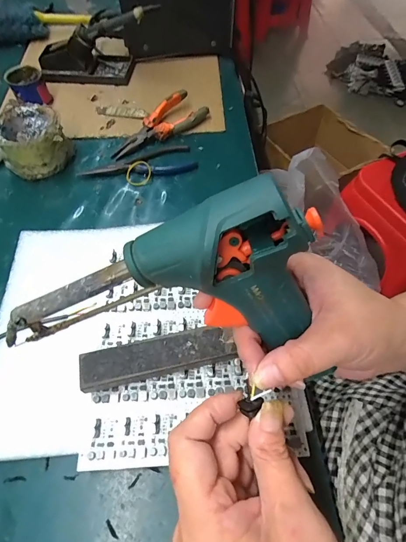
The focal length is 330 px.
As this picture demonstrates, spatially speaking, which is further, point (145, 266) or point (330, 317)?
point (330, 317)

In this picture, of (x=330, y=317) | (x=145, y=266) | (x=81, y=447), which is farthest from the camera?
(x=81, y=447)

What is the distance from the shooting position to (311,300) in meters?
0.201

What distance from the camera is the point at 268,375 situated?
185 mm

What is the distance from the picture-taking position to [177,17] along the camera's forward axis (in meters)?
0.543

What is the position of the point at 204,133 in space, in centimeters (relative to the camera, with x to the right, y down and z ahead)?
(0.3, -20.3, 49.1)

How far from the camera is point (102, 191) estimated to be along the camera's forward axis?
0.436 metres

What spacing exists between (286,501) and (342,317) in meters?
0.098

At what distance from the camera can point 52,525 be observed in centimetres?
24.9

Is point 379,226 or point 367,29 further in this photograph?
point 367,29

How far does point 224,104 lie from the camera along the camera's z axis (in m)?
0.525

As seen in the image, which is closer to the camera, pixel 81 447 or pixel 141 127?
pixel 81 447

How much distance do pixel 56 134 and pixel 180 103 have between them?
0.189 metres

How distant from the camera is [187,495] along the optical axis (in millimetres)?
152

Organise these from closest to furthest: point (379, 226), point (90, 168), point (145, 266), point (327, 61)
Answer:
point (145, 266)
point (90, 168)
point (379, 226)
point (327, 61)

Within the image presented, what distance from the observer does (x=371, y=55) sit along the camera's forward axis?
5.892 feet

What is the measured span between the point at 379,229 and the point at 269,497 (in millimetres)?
773

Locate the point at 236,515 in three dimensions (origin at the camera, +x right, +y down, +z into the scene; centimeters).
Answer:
(1.5, 11.0, 15.1)

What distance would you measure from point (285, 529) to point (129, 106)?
1.817 feet

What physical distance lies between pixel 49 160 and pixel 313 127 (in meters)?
0.912

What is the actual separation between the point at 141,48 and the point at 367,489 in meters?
0.683

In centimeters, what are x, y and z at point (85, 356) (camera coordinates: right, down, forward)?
(-9.6, 7.1, 27.4)

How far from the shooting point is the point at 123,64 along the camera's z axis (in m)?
0.579
